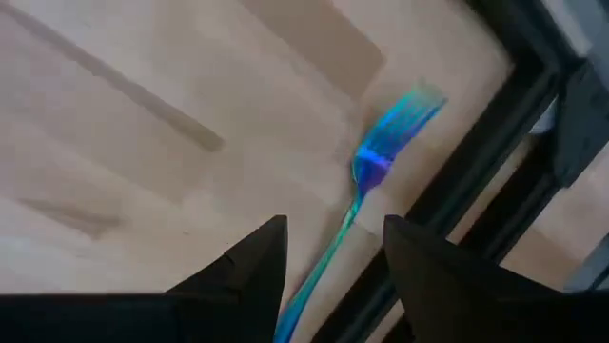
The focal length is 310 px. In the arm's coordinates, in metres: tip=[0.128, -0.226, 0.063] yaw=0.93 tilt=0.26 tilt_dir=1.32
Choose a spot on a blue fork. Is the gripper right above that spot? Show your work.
Blue fork: at (401, 124)
Spot straight below the gripper: (293, 173)
Offset right in the image ≈ 0.065 m
Offset up in the image ≈ 0.028 m
Image right, in the arm's axes = (cos(yaw), sin(yaw)) = (cos(0.93), sin(0.93)) = (0.598, 0.802)
Image up, in the arm's axes = (-sin(yaw), cos(yaw)) = (-0.802, 0.598)
Move = offset right · image right + offset up · image up = 0.065 · (0.598, 0.802) + 0.028 · (-0.802, 0.598) = (0.016, 0.069) m
Target = tip + move = (0.128, -0.226) + (0.016, 0.069) = (0.144, -0.157) m
Length of the move = √(0.016² + 0.069²) = 0.071 m
Lined up (within 0.02 m)? 0.071 ≥ 0.02, so no
